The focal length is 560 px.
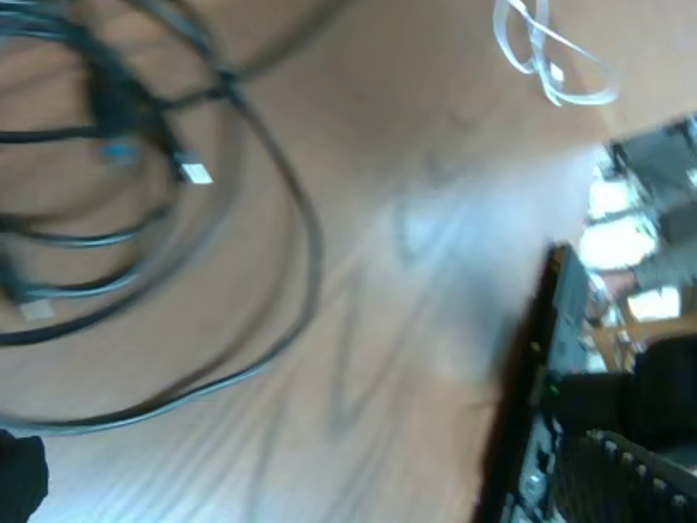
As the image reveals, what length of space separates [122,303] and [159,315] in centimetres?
2.0

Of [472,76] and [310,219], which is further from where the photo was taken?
[472,76]

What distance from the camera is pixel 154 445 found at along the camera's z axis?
0.806 ft

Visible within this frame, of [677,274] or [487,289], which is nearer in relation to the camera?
[487,289]

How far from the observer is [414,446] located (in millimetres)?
385

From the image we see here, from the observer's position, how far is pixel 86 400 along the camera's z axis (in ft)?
0.744

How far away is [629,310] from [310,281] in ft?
5.832

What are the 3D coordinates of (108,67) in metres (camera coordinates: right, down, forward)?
(-0.119, -0.096, 0.267)

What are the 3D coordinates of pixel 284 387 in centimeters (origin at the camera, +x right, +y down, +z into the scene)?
(-3.7, 7.0, 30.9)

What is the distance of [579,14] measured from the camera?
793 millimetres

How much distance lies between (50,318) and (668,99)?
0.869 metres

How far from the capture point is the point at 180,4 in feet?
1.015

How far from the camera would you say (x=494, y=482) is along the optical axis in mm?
441

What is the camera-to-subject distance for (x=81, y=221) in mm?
241

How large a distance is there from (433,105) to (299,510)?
35.5cm

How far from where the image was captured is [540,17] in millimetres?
770

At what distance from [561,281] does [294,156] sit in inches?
13.65

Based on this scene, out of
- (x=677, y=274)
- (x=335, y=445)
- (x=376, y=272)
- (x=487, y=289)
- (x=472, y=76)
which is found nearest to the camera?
(x=335, y=445)

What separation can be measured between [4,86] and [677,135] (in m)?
4.128

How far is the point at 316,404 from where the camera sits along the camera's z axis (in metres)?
0.326

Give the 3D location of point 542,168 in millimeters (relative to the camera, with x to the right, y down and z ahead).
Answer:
(223, -108, 665)

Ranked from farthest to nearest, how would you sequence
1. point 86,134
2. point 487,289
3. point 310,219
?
point 487,289 > point 310,219 > point 86,134

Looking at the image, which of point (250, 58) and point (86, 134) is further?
point (250, 58)
